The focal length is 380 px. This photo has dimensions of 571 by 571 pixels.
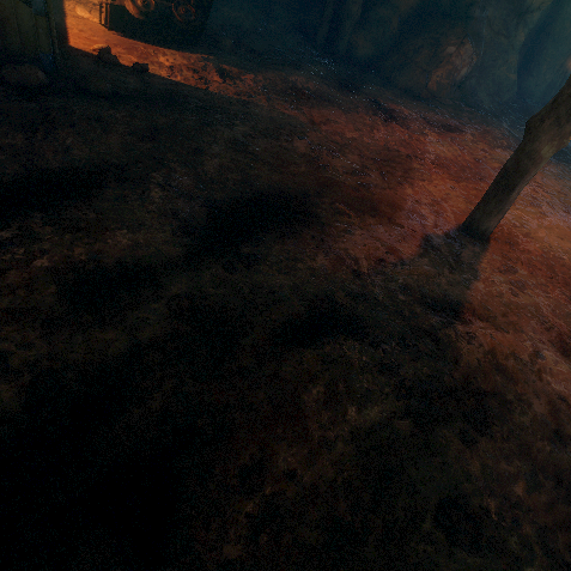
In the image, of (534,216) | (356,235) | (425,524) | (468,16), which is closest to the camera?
(425,524)

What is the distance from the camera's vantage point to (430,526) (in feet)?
6.82

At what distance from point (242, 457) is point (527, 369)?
8.32 feet

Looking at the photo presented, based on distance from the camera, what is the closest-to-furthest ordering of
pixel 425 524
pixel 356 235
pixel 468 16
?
pixel 425 524 < pixel 356 235 < pixel 468 16

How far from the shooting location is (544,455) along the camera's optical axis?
8.43 feet

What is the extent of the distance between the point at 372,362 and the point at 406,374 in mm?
273

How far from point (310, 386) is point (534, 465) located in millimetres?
1640

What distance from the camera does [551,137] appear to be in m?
3.59

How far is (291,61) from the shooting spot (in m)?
6.76

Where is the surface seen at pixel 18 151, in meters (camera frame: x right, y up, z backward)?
(-2.19, 1.12, -3.37)

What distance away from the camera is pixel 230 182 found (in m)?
3.93

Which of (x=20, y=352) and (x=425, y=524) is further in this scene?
(x=20, y=352)

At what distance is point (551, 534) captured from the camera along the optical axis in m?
2.24

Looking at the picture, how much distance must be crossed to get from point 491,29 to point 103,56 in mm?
9736

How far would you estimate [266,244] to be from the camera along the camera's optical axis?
352 cm

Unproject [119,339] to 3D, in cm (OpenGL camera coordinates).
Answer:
(-103, -33, -254)

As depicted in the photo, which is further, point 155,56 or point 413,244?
point 155,56

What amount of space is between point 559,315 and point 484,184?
2.62m

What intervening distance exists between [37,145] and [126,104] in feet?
4.32

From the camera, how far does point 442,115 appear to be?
7.52 m

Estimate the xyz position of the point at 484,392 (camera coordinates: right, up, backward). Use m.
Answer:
(1.53, -0.81, -2.83)

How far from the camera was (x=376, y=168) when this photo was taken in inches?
202

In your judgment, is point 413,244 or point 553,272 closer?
point 413,244
